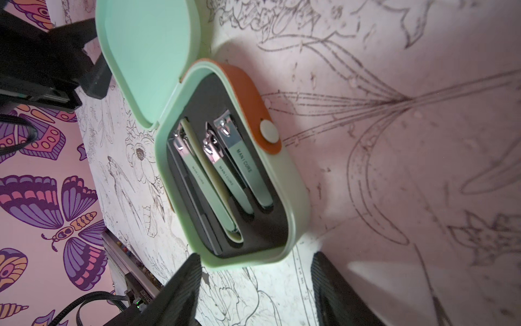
Question: What planar nudge makes the fingers point straight at the small clipper at pixel (226,129)?
Answer: 1.7 centimetres to the left, then 5.6 centimetres up

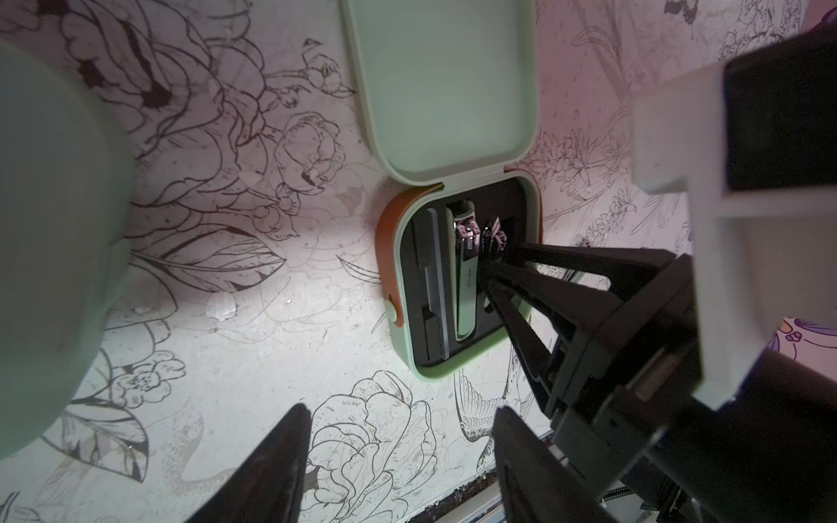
Question: What planar nudge makes the fingers point straight at the lid at pixel (446,71)?
Answer: 2.1 centimetres to the right, then 10.0 centimetres up

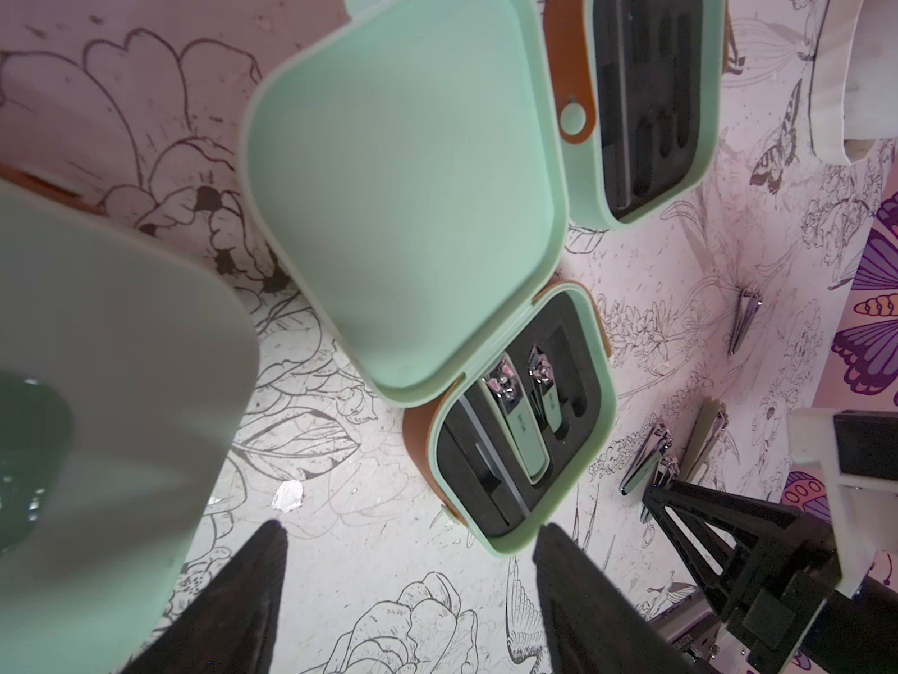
Question: What planar nudge makes the fingers point straight at the lid at pixel (404,186)?
Answer: 0.3 centimetres to the left, then 7.3 centimetres up

